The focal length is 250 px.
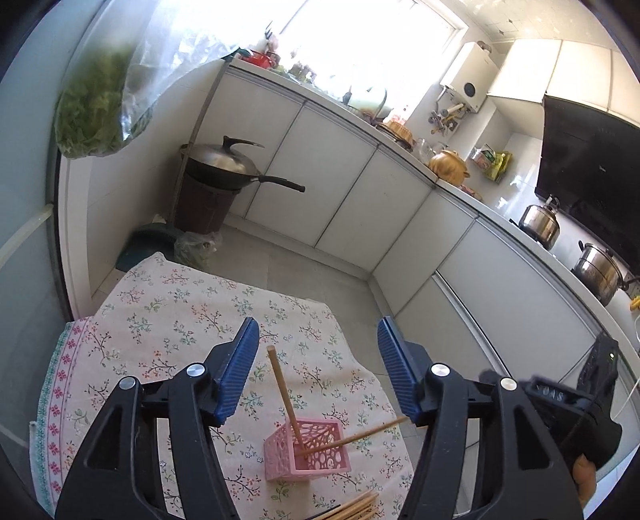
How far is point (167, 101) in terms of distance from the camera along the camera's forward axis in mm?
510

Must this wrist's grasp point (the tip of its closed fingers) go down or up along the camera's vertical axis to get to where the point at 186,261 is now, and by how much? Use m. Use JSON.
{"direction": "up", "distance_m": 0.034}

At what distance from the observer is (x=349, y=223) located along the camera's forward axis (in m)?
1.293

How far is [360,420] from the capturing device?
396mm

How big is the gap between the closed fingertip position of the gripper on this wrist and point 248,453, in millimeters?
285

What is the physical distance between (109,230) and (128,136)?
62.6cm

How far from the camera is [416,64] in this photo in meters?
1.288

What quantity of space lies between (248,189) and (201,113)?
534 mm

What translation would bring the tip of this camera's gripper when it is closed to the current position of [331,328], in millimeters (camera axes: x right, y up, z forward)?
(26, -126, 448)

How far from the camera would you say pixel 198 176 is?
29.90 inches

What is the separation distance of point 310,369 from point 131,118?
0.463 metres

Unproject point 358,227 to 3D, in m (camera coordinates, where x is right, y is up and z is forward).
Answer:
(0.208, 0.184, 1.315)

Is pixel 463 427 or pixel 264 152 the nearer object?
pixel 463 427

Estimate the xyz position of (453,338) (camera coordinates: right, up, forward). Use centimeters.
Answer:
(51.9, -29.9, 82.9)

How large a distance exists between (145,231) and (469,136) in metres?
2.011

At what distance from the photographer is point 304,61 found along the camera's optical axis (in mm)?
1226

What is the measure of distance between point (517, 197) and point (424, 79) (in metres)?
1.087

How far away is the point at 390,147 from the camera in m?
1.078

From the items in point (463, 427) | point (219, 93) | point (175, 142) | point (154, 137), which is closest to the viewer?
point (463, 427)

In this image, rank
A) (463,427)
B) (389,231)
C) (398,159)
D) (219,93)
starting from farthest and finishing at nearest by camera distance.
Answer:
(389,231), (398,159), (219,93), (463,427)

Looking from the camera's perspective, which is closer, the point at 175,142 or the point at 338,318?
the point at 175,142

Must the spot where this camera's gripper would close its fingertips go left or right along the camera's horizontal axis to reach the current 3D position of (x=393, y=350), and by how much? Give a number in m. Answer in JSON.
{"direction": "right", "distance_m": 0.032}

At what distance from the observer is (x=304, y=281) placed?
3.962ft

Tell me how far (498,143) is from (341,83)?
47.84 inches

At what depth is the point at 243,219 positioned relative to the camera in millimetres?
1200

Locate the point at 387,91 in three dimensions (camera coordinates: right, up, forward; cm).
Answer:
(41.9, 106.2, 123.9)
